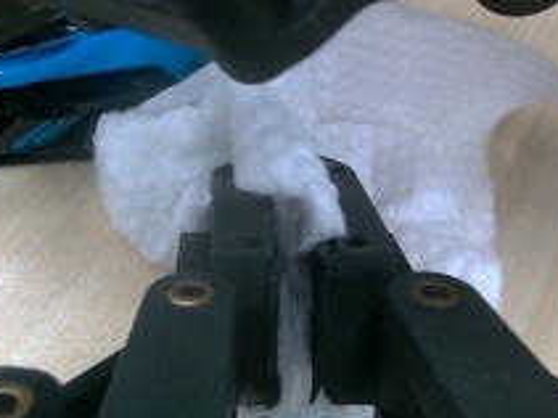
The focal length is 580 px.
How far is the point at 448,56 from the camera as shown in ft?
0.48

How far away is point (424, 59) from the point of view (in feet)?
0.46

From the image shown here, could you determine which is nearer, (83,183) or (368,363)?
(368,363)

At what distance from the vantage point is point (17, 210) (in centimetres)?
10.5

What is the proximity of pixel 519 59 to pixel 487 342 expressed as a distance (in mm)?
129

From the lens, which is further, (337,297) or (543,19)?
(543,19)

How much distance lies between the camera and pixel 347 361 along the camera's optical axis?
6.8 centimetres

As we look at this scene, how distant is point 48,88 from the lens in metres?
0.09

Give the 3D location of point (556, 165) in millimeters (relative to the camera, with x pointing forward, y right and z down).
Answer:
(158, 73, -12)

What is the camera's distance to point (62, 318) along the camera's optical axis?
0.333 feet

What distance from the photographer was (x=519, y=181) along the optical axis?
15.1 centimetres

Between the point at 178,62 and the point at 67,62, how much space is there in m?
0.02

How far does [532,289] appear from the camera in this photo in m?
0.14

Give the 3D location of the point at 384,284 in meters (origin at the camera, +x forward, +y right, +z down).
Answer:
(0.065, 0.011, 0.008)

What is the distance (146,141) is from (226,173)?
0.01m

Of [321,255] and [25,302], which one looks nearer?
[321,255]

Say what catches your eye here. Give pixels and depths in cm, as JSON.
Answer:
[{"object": "crumpled white wipe", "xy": [416, 101], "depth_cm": 13.6}]

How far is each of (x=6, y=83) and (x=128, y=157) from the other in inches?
1.00
